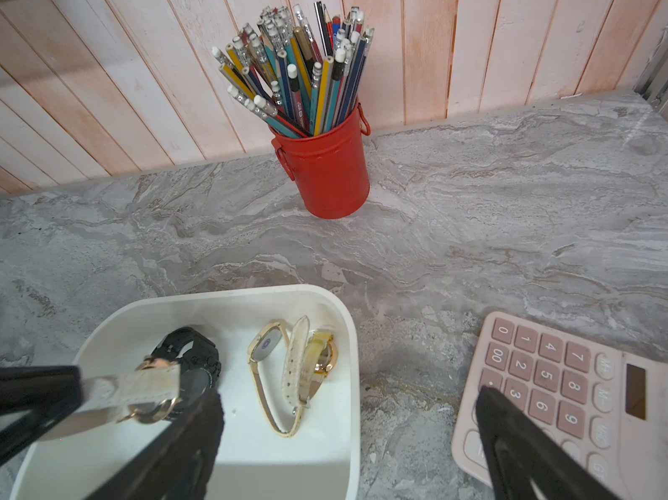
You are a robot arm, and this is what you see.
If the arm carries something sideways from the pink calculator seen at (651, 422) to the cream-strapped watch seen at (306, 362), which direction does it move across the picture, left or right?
left

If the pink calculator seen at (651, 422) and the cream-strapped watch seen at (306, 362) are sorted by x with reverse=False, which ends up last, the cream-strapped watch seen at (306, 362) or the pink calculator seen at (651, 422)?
the pink calculator

